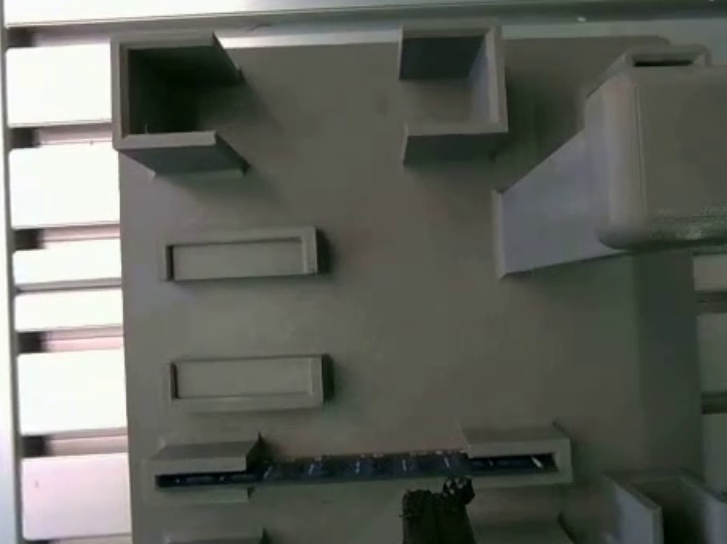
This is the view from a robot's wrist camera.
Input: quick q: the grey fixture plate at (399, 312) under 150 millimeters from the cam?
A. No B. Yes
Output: A
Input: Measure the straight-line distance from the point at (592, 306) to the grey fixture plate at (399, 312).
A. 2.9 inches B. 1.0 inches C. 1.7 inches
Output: A
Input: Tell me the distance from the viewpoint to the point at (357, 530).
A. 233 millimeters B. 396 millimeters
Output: A
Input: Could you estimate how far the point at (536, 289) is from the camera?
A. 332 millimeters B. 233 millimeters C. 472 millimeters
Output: B
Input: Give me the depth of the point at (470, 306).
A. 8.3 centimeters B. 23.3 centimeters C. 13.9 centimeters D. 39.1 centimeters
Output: B
